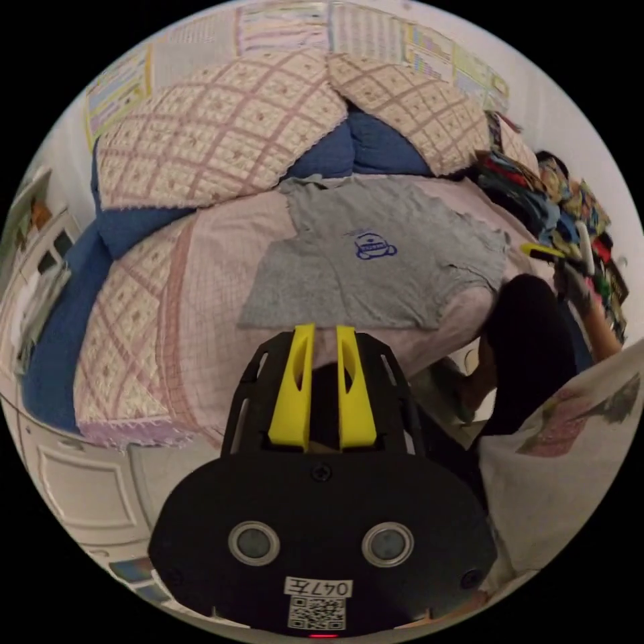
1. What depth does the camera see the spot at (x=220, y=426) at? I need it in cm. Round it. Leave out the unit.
27
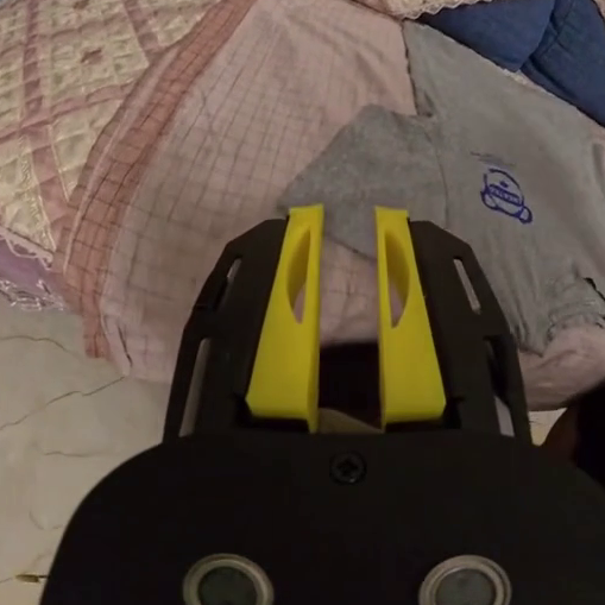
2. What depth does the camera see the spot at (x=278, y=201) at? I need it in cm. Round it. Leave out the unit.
31
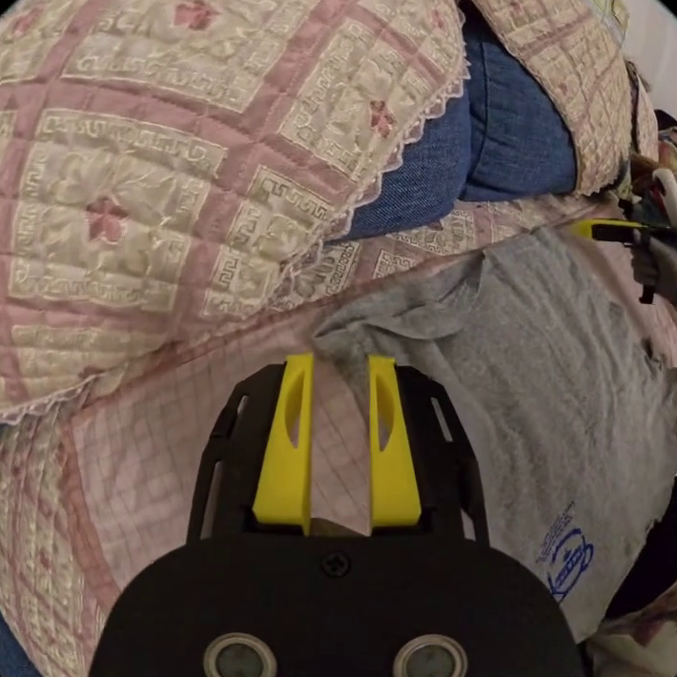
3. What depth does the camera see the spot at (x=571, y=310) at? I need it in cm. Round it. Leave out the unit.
32
